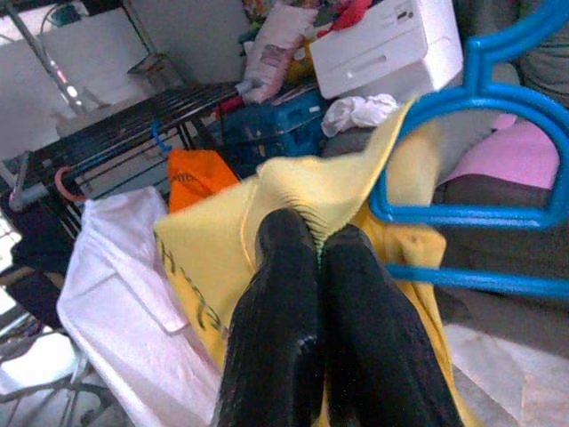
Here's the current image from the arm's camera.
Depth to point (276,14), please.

~1.255 m

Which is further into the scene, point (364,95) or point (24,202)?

point (364,95)

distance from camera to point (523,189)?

~0.704 m

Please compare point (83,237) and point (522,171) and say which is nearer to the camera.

point (83,237)

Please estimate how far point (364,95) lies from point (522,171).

~0.492 m

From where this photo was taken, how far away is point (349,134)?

~1.012 m

